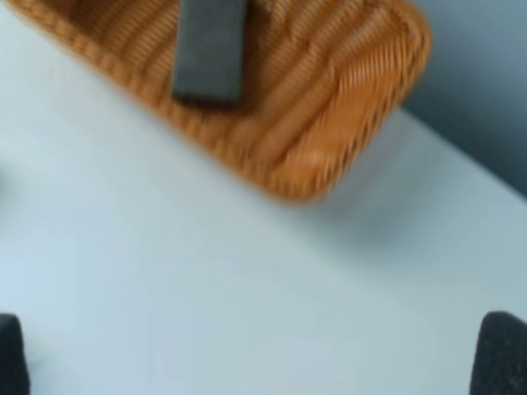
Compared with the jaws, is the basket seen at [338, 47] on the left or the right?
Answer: Right.
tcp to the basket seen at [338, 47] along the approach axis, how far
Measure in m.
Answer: 0.393 metres.
